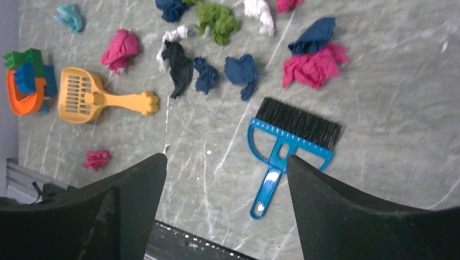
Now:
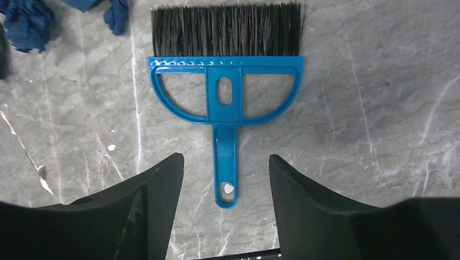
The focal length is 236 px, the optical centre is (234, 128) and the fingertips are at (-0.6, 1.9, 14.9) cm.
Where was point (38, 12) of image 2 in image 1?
[214, 78]
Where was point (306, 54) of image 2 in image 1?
[336, 152]
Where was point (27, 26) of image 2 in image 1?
[206, 82]
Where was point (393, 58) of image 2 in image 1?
[388, 177]
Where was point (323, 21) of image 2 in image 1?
[352, 138]
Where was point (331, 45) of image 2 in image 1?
[353, 153]
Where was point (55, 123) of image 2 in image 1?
[188, 126]
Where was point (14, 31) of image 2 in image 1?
[200, 82]
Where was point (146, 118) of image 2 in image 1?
[235, 146]
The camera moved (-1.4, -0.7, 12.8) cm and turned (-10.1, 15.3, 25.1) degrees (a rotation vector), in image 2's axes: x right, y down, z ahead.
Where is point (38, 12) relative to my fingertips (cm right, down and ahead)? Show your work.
Match in image 1: (214, 78)
Lens distortion: small
Corrected for the turn = (214, 78) rotated by (10.1, -15.3, -25.1) degrees = (114, 58)
Parallax in x = 114 - 38 = 76 px
Pixels from centre = 114 - 234 = -120 px
Depth = (focal length * move right - pixels from centre * move ahead) / parallax = (236 * (-1.4) - (-120) * 12.8) / 76 = (-330.4 - (-1536)) / 76 = 1205.6 / 76 = 15.9 cm
Right of the camera: about -13.4 cm
Down from the camera: about -7.9 cm
From the fingertips = (right, down, depth) - fingertips = (-13.4, -7.9, 15.9) - (-0.6, 1.9, 14.9) = (-12.8, -9.8, 1.0) cm
Would closing now pinch that exact spot? no
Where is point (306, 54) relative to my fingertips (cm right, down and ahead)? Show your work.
Match in image 1: (336, 152)
Lens distortion: small
Corrected for the turn = (336, 152) rotated by (10.1, -15.3, -25.1) degrees = (262, 81)
Parallax in x = 262 - 306 = -44 px
Pixels from centre = 262 - 234 = 28 px
Depth = (focal length * move right - pixels from centre * move ahead) / parallax = (236 * (-1.4) - 28 * 12.8) / (-44) = (-330.4 - 358.4) / (-44) = -688.8 / (-44) = 15.7 cm
Right of the camera = (x - centre x) * depth / focal length = (306 - 234) * 15.7 / 236 = 4.8 cm
Down from the camera = (y - centre y) * depth / focal length = (54 - 128) * 15.7 / 236 = -4.9 cm
From the fingertips = (right, down, depth) - fingertips = (4.8, -4.9, 15.7) - (-0.6, 1.9, 14.9) = (5.4, -6.8, 0.8) cm
Would closing now pinch that exact spot? no
